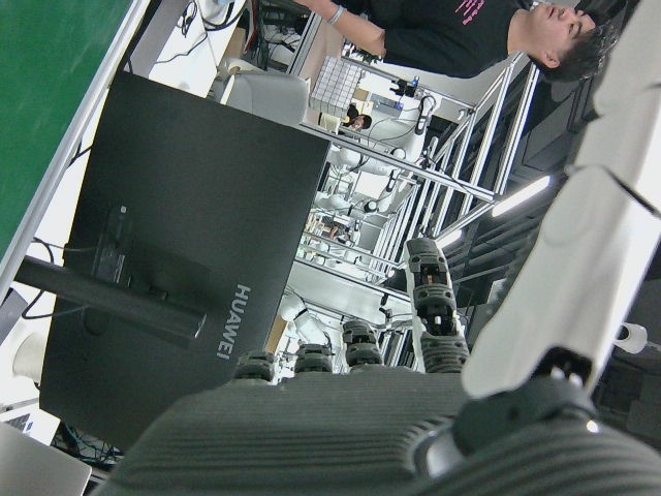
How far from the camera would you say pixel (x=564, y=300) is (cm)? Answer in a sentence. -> The camera is separated from pixel (x=564, y=300) by 8.3 centimetres.
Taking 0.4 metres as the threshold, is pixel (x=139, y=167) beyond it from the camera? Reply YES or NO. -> YES.
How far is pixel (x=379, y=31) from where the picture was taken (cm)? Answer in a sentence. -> The distance from the camera to pixel (x=379, y=31) is 143.1 centimetres.
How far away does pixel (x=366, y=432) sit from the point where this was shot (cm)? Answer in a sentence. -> The camera sees pixel (x=366, y=432) at a depth of 9.5 centimetres.
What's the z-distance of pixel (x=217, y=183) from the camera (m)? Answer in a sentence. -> Pixel (x=217, y=183) sits 0.625 metres from the camera.
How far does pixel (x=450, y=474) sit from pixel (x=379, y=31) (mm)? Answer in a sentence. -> Pixel (x=379, y=31) and pixel (x=450, y=474) are 1521 millimetres apart.
